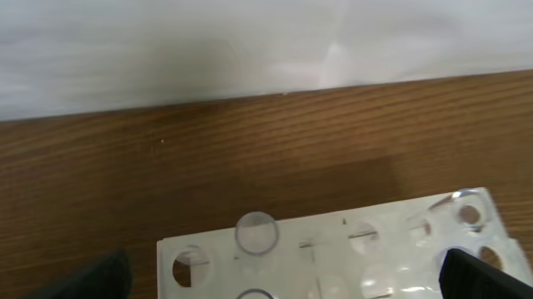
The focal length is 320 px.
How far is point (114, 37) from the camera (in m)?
0.224
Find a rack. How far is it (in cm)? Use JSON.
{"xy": [370, 267], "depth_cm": 15.7}
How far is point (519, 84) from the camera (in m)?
0.333
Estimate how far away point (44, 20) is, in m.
0.202
